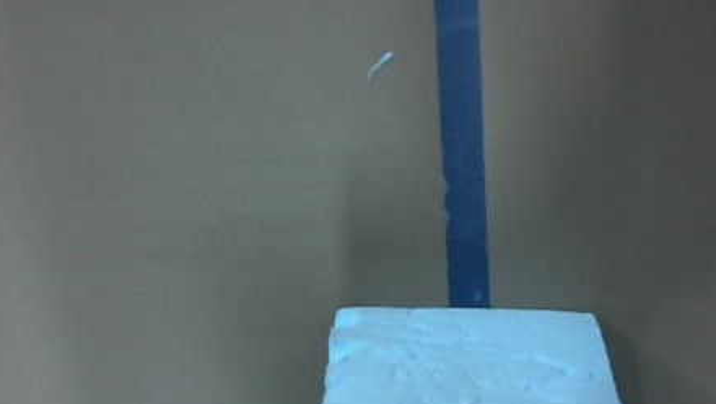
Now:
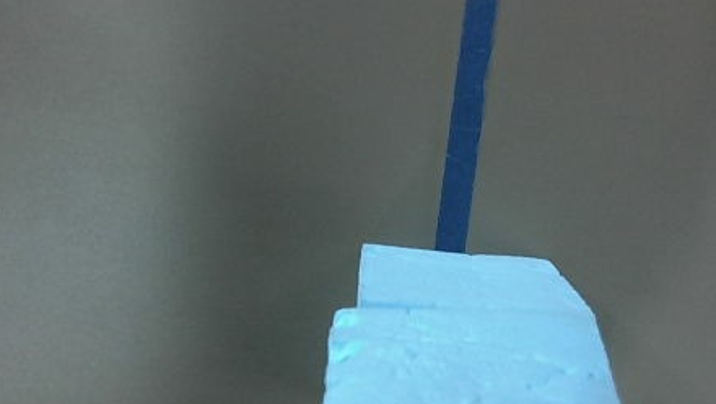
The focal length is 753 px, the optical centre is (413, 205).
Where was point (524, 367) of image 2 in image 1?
moved
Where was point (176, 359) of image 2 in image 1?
out of view
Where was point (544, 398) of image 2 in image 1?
moved
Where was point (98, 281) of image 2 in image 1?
out of view
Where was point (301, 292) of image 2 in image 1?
out of view
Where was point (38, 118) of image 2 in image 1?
out of view
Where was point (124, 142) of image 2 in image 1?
out of view
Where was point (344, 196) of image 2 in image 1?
out of view
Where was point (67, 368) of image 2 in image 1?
out of view
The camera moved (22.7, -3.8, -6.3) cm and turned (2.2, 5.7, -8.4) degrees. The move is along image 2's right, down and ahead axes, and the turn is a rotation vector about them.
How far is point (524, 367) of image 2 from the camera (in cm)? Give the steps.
Match in image 1: it moved, so can't triangulate
Depth by eye ≈ 15.5 cm
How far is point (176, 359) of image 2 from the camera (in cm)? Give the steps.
Match in image 1: out of view, so can't triangulate
Depth by eye ≈ 24.5 cm
